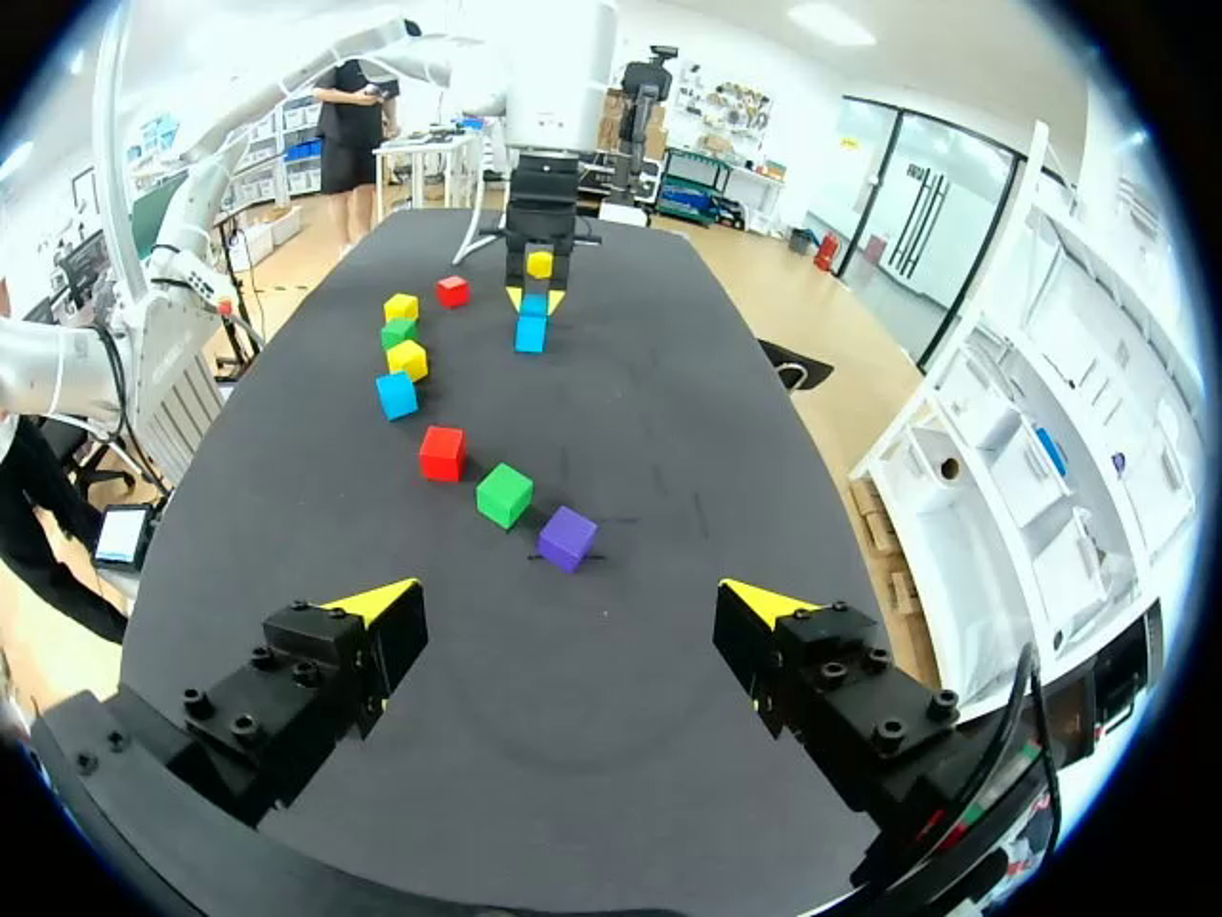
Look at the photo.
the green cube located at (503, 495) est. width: 3.5 cm.
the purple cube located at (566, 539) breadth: 3.2 cm.
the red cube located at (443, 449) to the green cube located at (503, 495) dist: 6.2 cm.
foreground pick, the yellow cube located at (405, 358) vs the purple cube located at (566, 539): The purple cube.
